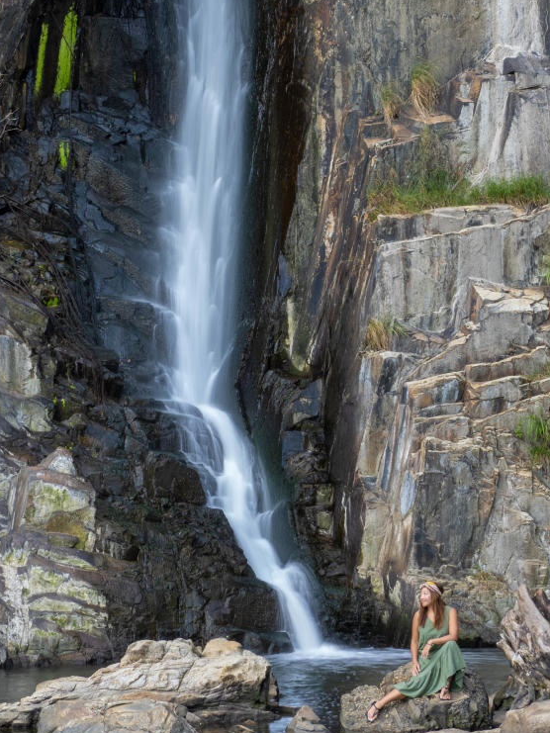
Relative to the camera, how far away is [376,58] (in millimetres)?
22066

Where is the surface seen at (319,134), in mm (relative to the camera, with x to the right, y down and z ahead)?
(753, -3982, 21993)

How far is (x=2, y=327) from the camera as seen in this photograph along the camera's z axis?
1996 centimetres

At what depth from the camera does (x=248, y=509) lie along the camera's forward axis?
20.0m

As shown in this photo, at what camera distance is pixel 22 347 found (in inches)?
779

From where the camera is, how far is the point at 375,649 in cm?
1771

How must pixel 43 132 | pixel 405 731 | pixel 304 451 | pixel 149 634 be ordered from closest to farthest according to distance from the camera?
pixel 405 731 → pixel 149 634 → pixel 304 451 → pixel 43 132

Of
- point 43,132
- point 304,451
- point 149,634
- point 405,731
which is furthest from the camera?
point 43,132

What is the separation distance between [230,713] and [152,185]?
14.3 m

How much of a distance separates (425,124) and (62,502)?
28.9ft

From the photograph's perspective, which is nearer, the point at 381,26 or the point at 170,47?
the point at 381,26

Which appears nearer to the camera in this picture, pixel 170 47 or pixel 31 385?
pixel 31 385

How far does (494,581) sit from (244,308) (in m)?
7.90

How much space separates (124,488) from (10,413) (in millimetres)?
2048

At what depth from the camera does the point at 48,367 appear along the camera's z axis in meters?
20.1

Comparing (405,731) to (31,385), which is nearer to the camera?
(405,731)

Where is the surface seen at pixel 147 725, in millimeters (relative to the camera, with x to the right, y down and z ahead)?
(-1174, 3313, 12297)

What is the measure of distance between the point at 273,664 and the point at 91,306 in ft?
29.7

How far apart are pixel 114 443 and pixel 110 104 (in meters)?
9.25

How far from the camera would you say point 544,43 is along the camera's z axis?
2180 cm

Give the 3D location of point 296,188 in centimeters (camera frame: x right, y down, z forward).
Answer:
(37, -309, 2238)

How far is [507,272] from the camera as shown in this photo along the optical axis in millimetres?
19452

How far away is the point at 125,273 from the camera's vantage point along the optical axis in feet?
79.1
